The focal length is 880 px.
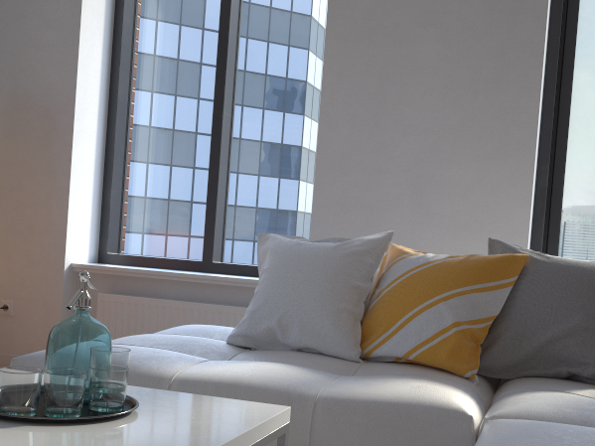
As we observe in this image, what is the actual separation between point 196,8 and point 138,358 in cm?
283

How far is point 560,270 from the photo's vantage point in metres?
2.82

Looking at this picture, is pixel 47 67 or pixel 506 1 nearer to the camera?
pixel 506 1

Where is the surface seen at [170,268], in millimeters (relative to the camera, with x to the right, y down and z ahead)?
(-686, 247, 4741)

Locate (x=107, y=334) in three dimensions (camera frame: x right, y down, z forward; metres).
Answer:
(-0.38, 0.22, 1.76)

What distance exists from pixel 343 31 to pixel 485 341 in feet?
6.27

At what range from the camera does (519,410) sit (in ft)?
7.11

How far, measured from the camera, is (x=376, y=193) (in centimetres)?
410

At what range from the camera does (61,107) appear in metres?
4.58

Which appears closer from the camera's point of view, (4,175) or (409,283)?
(409,283)

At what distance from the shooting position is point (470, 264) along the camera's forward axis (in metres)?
2.85

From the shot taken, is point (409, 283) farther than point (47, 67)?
No

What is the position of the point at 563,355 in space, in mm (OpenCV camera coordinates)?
(819, 407, 2695)

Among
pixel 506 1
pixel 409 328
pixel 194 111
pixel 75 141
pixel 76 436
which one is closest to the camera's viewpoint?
pixel 76 436

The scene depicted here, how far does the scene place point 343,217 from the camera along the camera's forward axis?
4135 millimetres

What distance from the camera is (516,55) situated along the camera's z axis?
395cm

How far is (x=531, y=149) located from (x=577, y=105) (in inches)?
22.4

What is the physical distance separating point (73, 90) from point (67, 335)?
3.07 meters

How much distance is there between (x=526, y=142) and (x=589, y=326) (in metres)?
1.40

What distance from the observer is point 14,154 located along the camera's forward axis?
15.3 ft

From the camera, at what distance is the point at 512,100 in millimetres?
3945

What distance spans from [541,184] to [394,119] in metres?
0.78

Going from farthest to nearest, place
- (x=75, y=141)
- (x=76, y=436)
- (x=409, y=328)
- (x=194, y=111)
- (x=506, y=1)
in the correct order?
(x=194, y=111) → (x=75, y=141) → (x=506, y=1) → (x=409, y=328) → (x=76, y=436)
